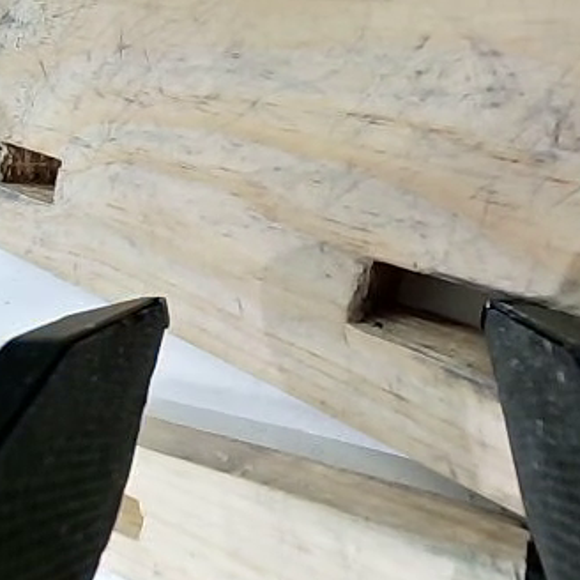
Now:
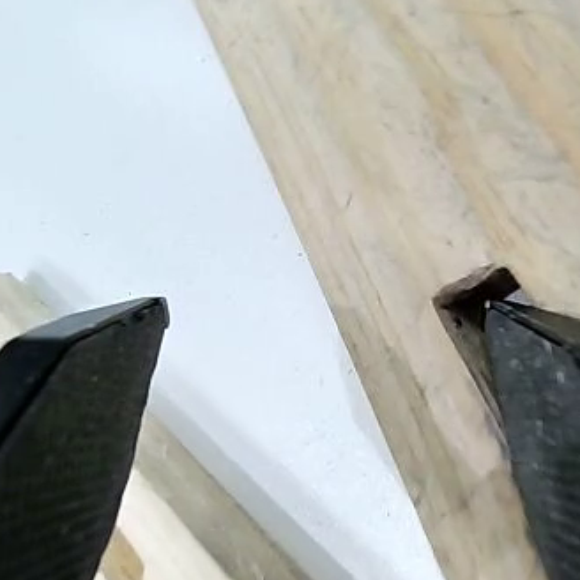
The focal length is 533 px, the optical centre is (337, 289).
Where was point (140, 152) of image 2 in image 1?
hidden
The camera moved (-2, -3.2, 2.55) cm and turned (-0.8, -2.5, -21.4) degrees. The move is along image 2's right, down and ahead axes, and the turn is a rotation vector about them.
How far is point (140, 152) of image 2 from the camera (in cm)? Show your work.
Same point in image 1: hidden, so can't triangulate
Depth ≈ 18.3 cm
